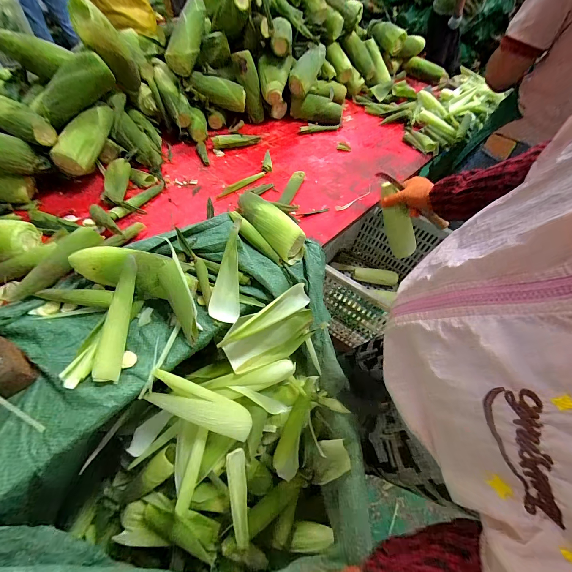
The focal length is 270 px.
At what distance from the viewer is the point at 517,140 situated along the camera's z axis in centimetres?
71.0

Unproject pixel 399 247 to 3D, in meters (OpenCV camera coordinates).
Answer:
(0.441, -0.150, 1.047)

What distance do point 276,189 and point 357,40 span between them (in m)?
0.772

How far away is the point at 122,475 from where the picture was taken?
56.1 centimetres

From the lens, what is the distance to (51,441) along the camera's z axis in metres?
0.344

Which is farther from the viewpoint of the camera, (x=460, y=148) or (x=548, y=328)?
(x=460, y=148)

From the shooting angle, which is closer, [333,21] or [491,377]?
[491,377]

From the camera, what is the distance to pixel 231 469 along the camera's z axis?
1.490ft

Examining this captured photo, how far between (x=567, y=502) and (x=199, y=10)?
3.870 ft

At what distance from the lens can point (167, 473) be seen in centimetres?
47.6

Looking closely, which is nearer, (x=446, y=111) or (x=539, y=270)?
(x=539, y=270)

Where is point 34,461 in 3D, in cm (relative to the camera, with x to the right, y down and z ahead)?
(-30.8, 21.5, 33.0)

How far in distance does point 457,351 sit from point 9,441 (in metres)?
0.514

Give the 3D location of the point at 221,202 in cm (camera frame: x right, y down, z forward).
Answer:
(-15.7, -20.3, 65.8)

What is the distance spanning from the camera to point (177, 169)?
0.730 m

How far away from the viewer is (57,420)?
356mm

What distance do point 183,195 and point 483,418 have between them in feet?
2.267

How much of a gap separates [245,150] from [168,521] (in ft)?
2.897

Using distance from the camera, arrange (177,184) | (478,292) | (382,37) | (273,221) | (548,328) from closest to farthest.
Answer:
(548,328)
(478,292)
(273,221)
(177,184)
(382,37)

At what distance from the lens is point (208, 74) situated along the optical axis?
0.822 meters

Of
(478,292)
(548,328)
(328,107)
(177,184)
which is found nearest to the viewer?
(548,328)

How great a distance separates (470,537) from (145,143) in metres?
0.957

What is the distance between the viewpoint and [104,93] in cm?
66.9
